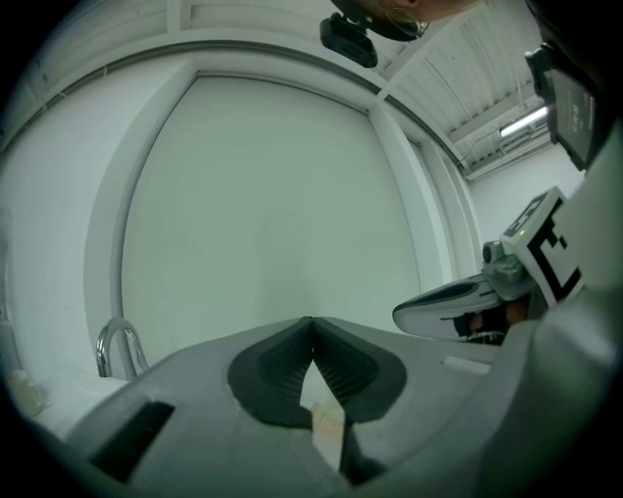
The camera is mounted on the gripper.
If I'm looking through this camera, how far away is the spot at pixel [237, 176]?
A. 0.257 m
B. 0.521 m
B
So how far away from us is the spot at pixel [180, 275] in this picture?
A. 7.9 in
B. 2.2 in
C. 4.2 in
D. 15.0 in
D
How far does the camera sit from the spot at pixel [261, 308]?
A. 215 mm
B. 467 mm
B
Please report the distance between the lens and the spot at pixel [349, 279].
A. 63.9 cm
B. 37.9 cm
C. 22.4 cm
A
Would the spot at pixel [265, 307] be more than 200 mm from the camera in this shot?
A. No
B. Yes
B
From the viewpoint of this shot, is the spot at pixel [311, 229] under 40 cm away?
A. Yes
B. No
B
